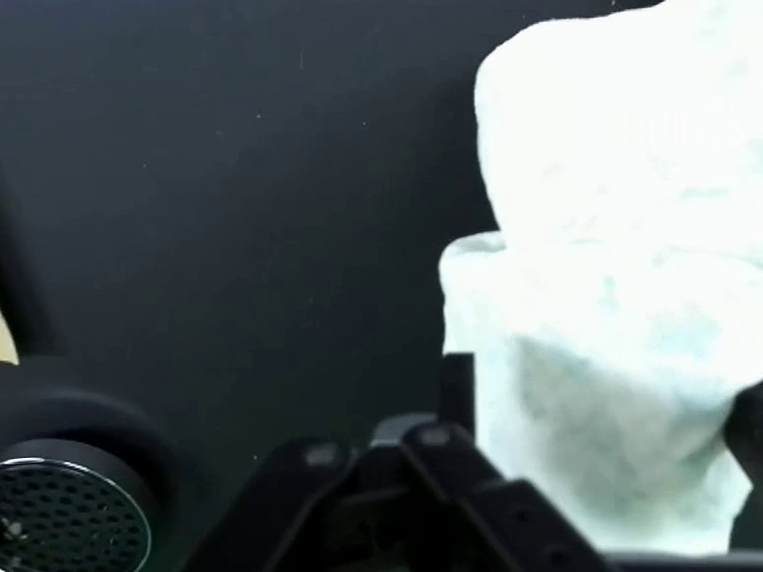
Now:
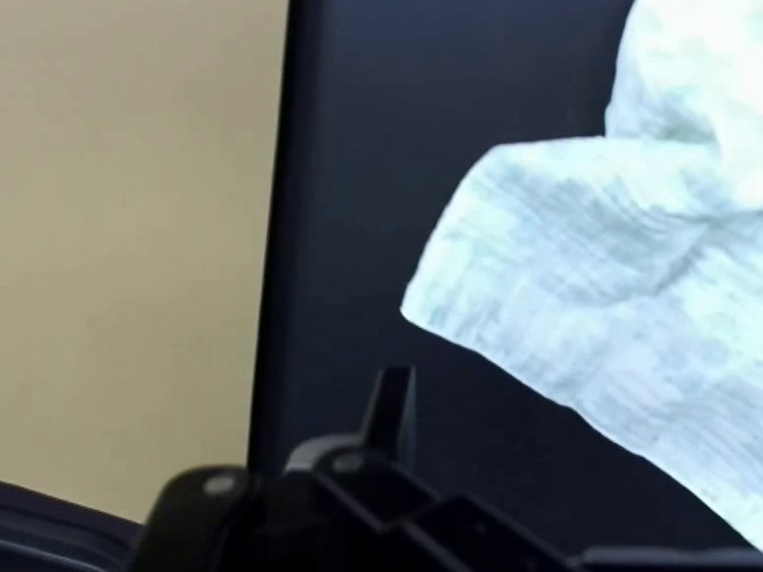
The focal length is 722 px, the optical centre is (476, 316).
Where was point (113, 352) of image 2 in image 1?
out of view
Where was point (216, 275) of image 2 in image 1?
out of view
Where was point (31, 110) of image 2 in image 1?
out of view
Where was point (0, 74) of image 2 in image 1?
out of view
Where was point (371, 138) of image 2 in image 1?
out of view
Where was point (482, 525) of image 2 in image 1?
on the gripper
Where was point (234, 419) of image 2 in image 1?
out of view
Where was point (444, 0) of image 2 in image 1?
out of view
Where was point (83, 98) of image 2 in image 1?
out of view
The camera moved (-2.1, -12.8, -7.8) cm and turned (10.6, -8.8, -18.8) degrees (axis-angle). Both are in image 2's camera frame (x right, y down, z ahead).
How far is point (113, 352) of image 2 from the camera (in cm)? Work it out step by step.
Same point in image 1: out of view, so can't triangulate
Estimated depth ≈ 42.2 cm
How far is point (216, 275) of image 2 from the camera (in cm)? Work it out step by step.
Same point in image 1: out of view, so can't triangulate
Estimated depth ≈ 39.3 cm
